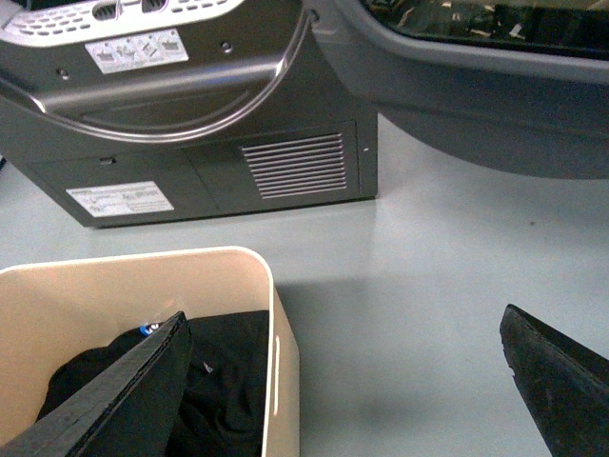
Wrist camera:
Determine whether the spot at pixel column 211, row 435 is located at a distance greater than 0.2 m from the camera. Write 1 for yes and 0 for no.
1

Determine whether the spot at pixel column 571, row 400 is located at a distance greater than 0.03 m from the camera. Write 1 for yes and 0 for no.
1

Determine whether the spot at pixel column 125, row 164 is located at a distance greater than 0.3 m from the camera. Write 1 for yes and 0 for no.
1

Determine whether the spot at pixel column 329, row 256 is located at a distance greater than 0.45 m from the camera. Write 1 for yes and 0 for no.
1

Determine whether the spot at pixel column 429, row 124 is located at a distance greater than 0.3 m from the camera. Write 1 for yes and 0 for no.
1

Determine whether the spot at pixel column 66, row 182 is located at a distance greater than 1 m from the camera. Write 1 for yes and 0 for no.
0

